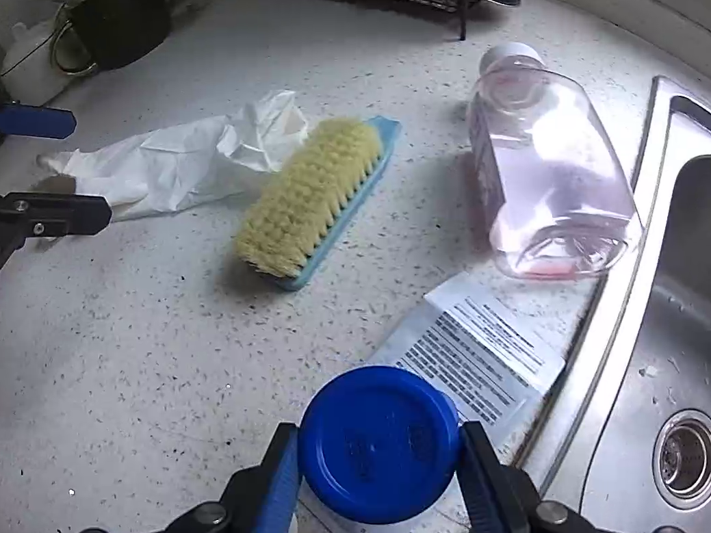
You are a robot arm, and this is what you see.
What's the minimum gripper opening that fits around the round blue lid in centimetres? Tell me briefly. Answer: The round blue lid is approximately 4.4 cm in width.
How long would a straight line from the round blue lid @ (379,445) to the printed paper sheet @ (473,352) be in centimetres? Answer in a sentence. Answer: The printed paper sheet lies at a distance from the round blue lid of about 6.6 cm.
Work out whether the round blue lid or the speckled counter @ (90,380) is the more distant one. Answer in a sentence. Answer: Measured from the camera, the farther of the round blue lid and the speckled counter is the speckled counter.
